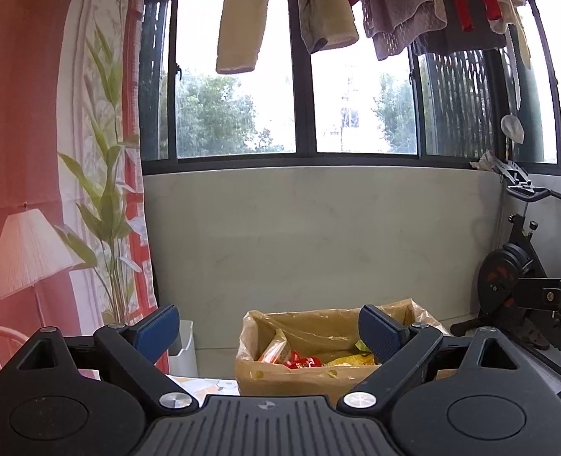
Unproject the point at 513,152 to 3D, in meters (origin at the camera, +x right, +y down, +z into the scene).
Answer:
(1.620, -0.532, 1.681)

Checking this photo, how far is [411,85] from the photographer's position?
170.8cm

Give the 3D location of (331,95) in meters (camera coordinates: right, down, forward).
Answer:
(0.300, -0.763, 1.675)

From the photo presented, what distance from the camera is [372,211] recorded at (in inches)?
64.48

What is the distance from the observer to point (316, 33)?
0.843 m

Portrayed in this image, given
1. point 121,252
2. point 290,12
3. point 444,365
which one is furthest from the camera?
point 290,12

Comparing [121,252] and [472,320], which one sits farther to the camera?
[472,320]

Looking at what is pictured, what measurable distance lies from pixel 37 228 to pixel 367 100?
1.762 m

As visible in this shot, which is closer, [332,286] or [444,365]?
[444,365]

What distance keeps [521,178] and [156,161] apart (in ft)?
6.746

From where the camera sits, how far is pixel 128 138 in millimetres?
748

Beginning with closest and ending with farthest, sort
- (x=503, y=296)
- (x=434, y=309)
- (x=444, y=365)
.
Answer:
(x=444, y=365), (x=503, y=296), (x=434, y=309)

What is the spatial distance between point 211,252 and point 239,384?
1.253 metres

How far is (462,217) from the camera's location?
1.701 metres

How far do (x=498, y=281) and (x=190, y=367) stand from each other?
168.9 cm

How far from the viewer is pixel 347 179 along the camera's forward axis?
160.1cm

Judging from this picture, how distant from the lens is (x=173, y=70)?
1.520 m

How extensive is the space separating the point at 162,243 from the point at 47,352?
153.8 centimetres

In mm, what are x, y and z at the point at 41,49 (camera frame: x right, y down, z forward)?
(-419, -323, 363)

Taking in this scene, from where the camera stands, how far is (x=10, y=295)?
326 millimetres

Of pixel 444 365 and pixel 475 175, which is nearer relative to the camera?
pixel 444 365

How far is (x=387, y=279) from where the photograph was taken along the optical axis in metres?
1.706

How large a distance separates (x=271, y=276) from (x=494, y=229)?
150.1cm
